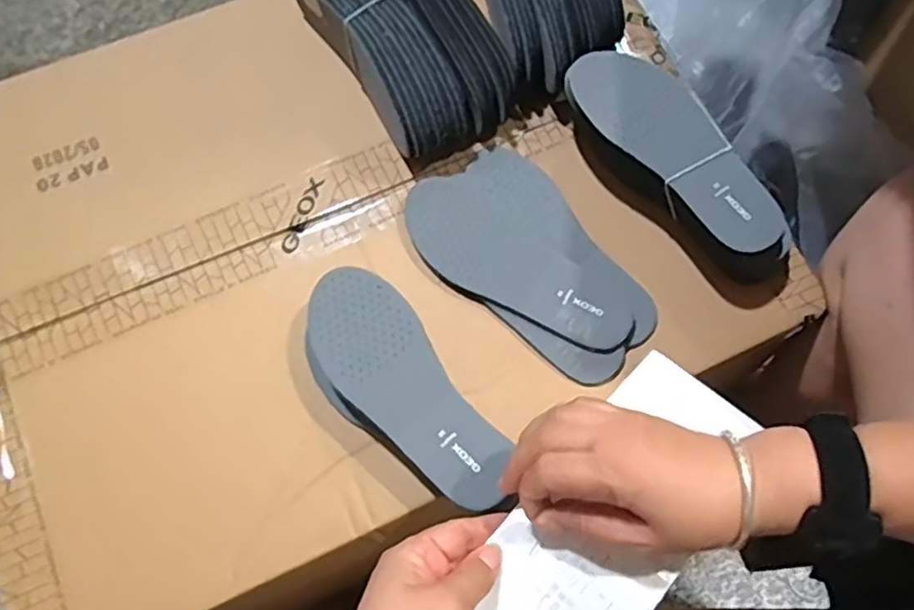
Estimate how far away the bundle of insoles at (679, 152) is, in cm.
48.9
